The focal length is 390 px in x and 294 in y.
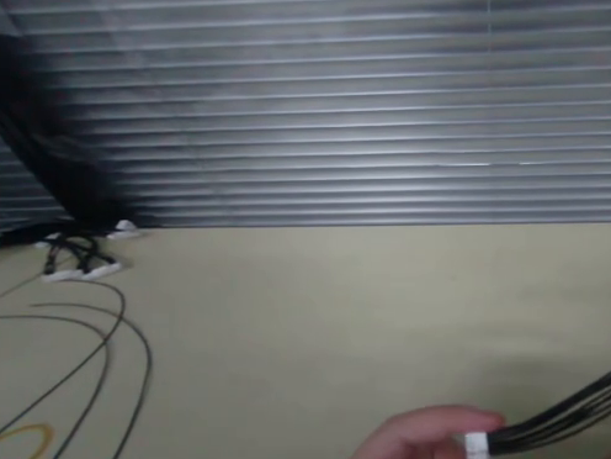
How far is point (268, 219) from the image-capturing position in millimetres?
599

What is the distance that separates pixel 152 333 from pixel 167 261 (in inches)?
5.40

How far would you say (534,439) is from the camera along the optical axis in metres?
0.133

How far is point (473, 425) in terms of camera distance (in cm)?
14.2

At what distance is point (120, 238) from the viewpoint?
602 millimetres

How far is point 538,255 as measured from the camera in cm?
36.2

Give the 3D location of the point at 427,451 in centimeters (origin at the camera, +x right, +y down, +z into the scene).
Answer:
(5.1, 12.8, 16.5)

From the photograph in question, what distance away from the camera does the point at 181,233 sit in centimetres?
60.7

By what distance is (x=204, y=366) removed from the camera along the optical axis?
350mm

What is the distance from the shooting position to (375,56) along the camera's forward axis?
18.22 inches

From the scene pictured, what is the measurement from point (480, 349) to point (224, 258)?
323 mm

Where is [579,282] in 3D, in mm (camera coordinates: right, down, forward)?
(248, 68, 306)

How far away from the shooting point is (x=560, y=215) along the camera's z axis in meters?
0.415

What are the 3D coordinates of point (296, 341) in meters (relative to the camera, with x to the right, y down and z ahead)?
(-0.003, 0.119, 0.342)
